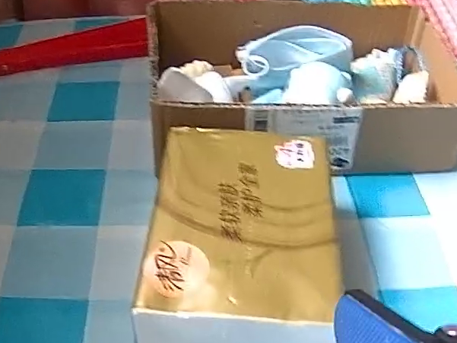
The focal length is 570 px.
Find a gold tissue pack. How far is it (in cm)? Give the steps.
Pixel: (237, 249)
Opposite edges: (145, 249), (340, 264)
Size in pixels = √((340 − 145)² + (264 − 249)²) = 196 px
Physical size ≈ 9.2 cm
Distance = focal length × physical size ÷ size in pixels = 570 × 9.2 ÷ 196 = 26.8 cm
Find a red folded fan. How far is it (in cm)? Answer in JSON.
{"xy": [66, 52], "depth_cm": 51.0}
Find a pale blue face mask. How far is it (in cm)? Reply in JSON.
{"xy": [290, 52], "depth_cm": 40.1}
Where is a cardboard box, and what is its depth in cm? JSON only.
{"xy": [400, 136], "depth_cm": 35.5}
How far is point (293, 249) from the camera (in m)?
0.259
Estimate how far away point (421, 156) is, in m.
0.366
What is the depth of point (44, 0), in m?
0.711
